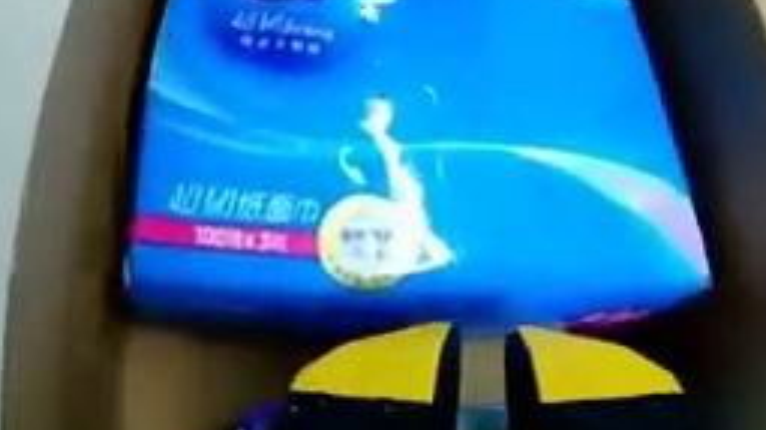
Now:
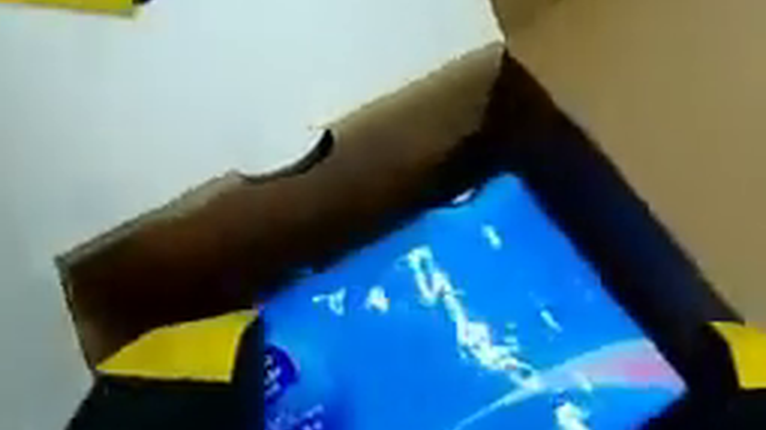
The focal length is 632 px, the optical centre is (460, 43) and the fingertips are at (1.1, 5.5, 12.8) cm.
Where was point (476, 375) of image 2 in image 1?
[512, 110]
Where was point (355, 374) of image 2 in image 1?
[387, 27]
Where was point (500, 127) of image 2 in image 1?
out of view
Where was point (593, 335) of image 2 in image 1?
[646, 157]
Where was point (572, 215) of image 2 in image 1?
[664, 59]
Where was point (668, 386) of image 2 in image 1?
[695, 267]
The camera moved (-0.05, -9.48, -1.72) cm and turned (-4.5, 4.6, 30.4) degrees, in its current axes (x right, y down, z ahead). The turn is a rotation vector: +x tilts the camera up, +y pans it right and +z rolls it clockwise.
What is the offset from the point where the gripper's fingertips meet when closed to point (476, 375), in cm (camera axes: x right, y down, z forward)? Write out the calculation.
Match in image 1: (512, 110)
Lens distortion: too large to triangulate
Depth ~ 16.1 cm
Right of the camera ~ 0.5 cm
Down from the camera ~ 9.4 cm
From the fingertips = (right, down, depth) - fingertips = (0.5, 9.4, 16.1) - (1.1, 5.5, 12.8) = (-0.6, 3.9, 3.3) cm
Would the fingertips close on that exact spot? no
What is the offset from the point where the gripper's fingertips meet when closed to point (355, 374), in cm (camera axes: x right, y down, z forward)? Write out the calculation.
Match in image 1: (387, 27)
Lens distortion: too large to triangulate
Depth ~ 15.8 cm
Right of the camera ~ -2.9 cm
Down from the camera ~ 9.3 cm
From the fingertips = (right, down, depth) - fingertips = (-2.9, 9.3, 15.8) - (1.1, 5.5, 12.8) = (-4.0, 3.8, 3.0) cm
Would the fingertips close on that exact spot? no
